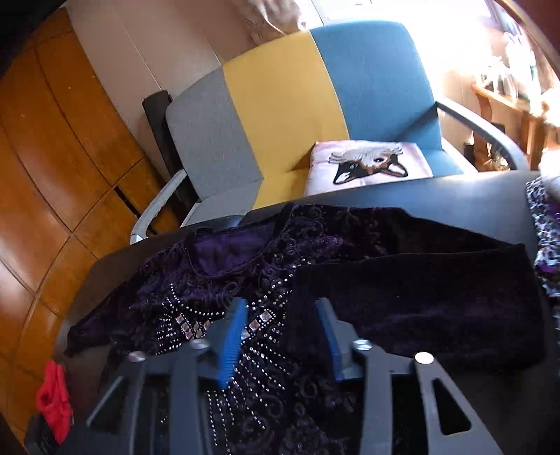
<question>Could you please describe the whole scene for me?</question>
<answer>Dark garments, including a purplish velvety top and a piece with pale dots, are laid out on a dark surface with two gripper fingers in the foreground. Behind them is a chair with grey, yellow and blue panels, holding a white pillow with an animal print. Brown wooden panelling is on the left, and a bright area with wooden furniture is on the right.</answer>
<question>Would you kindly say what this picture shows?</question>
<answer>A gripper is held above dark clothing spread on a dark surface, with a colour-blocked chair behind it.</answer>
<question>Could you tell me how far apart the point @ (x=367, y=165) and the spot at pixel (x=157, y=191) really are?</question>
<answer>1351 millimeters.</answer>
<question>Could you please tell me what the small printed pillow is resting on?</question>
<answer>The multicoloured chair</answer>
<question>Could you estimate how far the point @ (x=367, y=165) is from the camera?</question>
<answer>578 millimeters.</answer>
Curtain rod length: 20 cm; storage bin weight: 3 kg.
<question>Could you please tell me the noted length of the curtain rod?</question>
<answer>The curtain rod's noted length is 20 cm.</answer>
